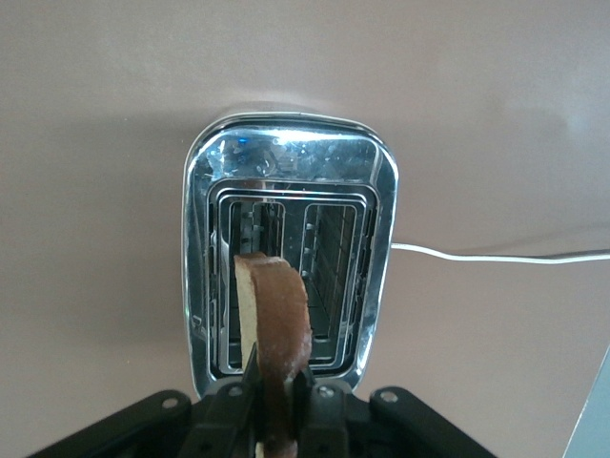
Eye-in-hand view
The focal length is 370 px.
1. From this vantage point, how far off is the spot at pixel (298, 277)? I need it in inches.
5.7
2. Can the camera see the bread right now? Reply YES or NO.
YES.
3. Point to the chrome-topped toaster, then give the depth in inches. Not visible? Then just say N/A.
(286, 158), 9.7 inches
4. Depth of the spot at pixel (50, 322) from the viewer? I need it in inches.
17.5
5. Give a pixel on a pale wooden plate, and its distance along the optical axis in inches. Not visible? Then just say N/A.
N/A
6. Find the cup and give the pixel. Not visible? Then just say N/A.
N/A
